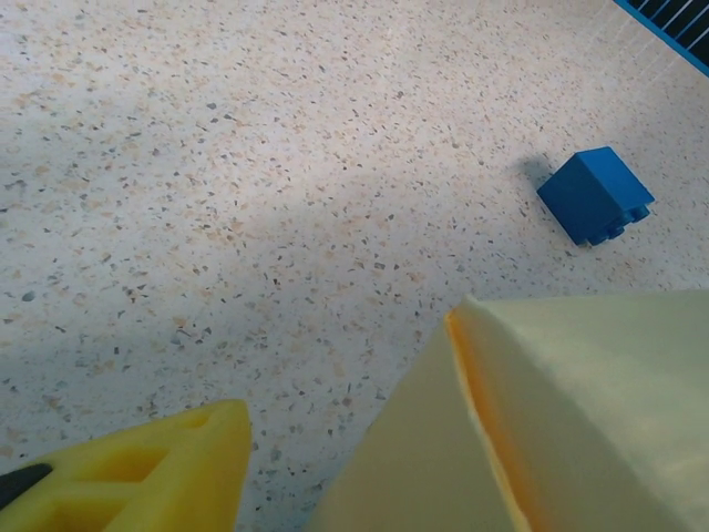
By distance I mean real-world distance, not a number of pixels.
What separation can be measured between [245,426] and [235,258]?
0.268 ft

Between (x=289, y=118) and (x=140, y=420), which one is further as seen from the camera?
(x=289, y=118)

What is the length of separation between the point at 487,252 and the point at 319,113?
0.108 metres

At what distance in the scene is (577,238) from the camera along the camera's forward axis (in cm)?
23.1

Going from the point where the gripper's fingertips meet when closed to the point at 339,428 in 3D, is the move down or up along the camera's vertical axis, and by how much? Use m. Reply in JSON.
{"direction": "down", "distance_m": 0.020}

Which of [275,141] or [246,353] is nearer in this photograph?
[246,353]

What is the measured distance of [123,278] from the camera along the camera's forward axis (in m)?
0.143

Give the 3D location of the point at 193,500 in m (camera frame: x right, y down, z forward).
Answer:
(-0.024, 0.035, 0.065)

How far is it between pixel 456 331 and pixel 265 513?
95 millimetres

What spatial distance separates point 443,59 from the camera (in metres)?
0.286

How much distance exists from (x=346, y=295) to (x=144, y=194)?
0.085 m

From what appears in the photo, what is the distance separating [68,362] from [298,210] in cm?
9.8

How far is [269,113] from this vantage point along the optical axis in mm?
205

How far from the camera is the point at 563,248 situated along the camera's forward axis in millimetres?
228

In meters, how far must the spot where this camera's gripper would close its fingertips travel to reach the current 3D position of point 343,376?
0.059

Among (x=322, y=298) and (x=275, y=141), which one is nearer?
(x=322, y=298)

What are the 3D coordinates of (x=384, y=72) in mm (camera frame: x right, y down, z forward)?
(18, -114, 255)

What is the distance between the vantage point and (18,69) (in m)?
0.171

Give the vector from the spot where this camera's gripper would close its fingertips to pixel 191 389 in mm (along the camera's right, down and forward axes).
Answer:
(-52, 4, 40)

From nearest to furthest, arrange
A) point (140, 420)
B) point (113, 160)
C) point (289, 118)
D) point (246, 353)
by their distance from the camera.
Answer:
point (140, 420)
point (246, 353)
point (113, 160)
point (289, 118)

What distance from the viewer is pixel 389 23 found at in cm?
28.6

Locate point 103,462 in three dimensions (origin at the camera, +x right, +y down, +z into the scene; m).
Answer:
(-0.039, 0.031, 0.066)

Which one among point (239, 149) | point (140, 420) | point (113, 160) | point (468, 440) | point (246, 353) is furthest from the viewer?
point (239, 149)

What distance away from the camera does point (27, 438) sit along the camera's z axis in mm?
114

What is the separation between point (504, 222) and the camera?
0.222 metres

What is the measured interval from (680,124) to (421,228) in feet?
1.026

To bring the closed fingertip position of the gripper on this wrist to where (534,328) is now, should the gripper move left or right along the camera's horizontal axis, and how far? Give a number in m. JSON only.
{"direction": "right", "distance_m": 0.022}
